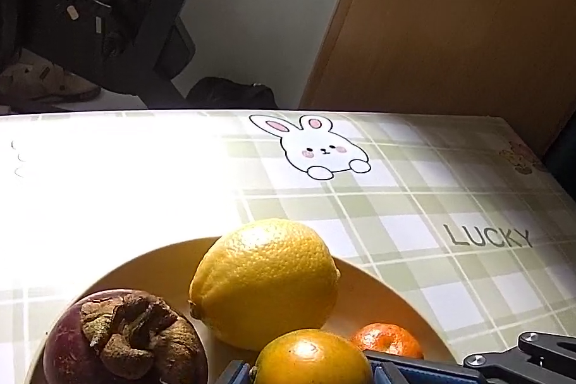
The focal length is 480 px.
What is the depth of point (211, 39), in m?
1.127
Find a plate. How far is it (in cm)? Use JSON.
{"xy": [162, 271], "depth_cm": 20.9}
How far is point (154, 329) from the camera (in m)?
0.150
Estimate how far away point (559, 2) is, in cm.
41.2
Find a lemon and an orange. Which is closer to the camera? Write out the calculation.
Lemon: at (264, 283), depth ≈ 18.6 cm
Orange: at (384, 337), depth ≈ 20.9 cm
Depths: 18.6 < 20.9
Closer: lemon
